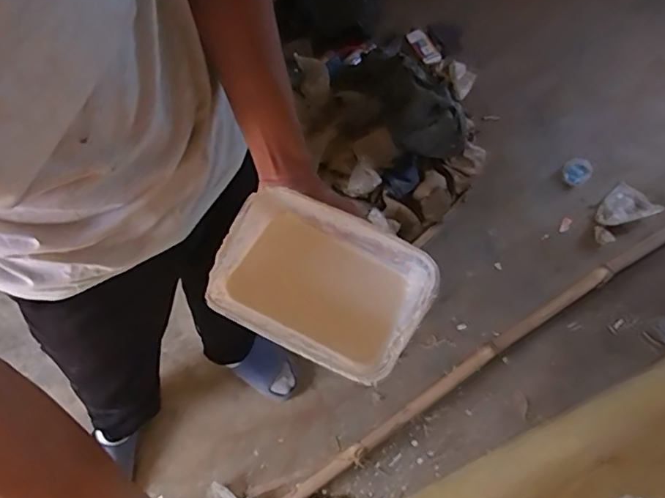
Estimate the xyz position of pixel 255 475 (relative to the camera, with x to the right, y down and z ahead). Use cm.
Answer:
(-18.2, 53.1, 123.1)

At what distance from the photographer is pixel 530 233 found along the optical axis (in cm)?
149.4

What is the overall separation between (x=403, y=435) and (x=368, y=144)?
0.714 meters

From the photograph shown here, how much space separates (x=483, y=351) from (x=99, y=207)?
3.637ft

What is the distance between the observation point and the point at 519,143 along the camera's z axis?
64.49 inches

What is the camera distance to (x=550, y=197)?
1.540m

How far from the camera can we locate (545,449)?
1.246 meters

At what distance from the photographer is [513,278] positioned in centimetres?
142.5

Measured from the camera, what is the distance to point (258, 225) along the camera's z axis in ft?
1.534

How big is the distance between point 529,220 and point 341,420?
76.0 centimetres

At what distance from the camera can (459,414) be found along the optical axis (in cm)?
131.3

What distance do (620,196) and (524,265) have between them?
0.334m

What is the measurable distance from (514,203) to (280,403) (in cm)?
85.7

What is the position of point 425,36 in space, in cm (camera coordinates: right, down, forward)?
(27.4, -62.7, 161.3)

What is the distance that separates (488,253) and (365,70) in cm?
58.3

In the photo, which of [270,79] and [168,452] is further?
[168,452]

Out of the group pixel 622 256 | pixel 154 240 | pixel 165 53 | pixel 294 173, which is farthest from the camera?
pixel 622 256

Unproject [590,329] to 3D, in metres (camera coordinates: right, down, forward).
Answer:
(0.664, 0.208, 1.407)

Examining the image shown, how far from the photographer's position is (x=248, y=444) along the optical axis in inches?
49.71

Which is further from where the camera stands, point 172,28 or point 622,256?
point 622,256

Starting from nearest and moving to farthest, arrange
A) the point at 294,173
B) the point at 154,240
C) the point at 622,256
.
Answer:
the point at 294,173
the point at 154,240
the point at 622,256

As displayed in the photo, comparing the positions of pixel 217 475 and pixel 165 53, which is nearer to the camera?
pixel 165 53

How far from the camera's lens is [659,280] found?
5.041 feet
